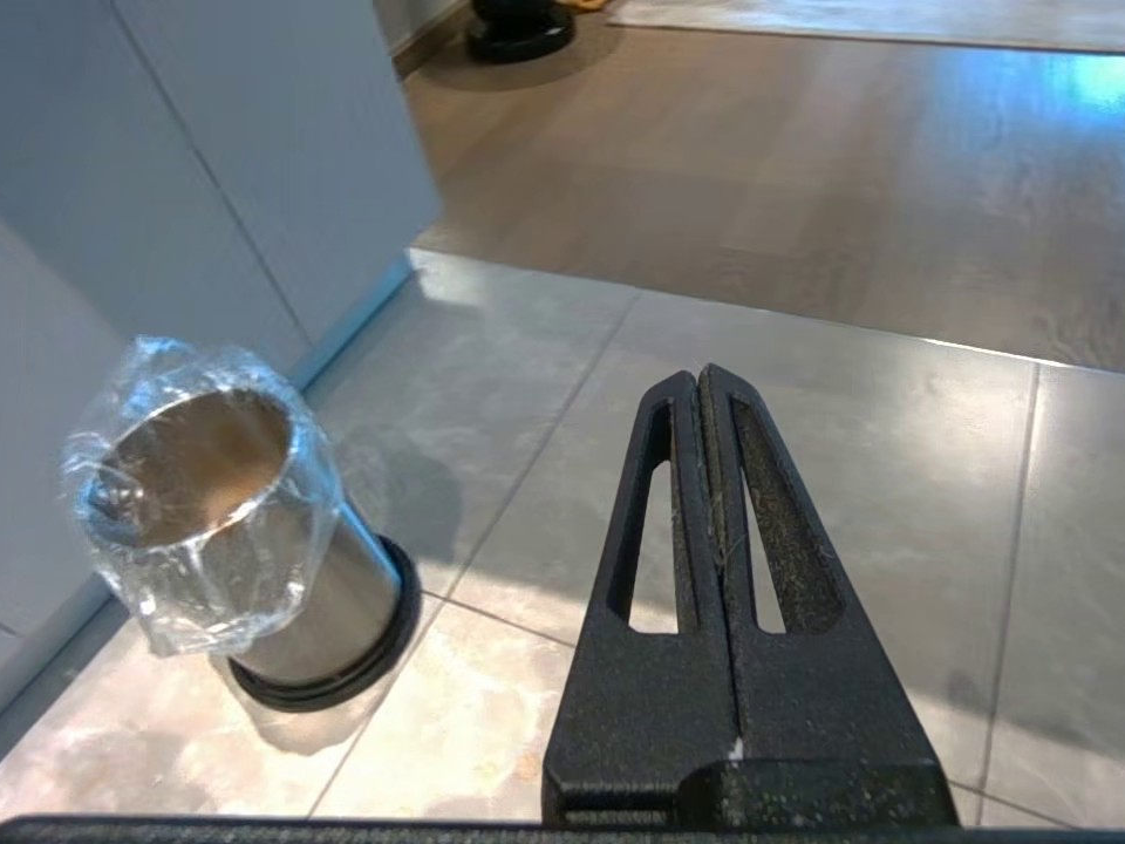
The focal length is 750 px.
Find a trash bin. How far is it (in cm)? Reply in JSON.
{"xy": [252, 572], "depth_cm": 62.9}
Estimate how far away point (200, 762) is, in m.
0.781
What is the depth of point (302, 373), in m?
1.068
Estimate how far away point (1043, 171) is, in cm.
128.0
